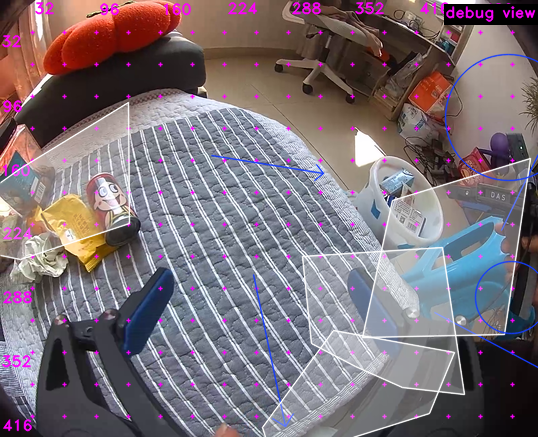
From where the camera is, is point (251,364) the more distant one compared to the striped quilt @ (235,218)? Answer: No.
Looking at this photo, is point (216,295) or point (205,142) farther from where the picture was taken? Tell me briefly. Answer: Point (205,142) is deeper.
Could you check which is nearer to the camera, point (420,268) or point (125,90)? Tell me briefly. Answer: Point (125,90), it seems.
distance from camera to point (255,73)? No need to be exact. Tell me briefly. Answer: The camera is 43in from point (255,73).
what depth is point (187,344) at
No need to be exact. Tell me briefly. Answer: The depth is 7in.
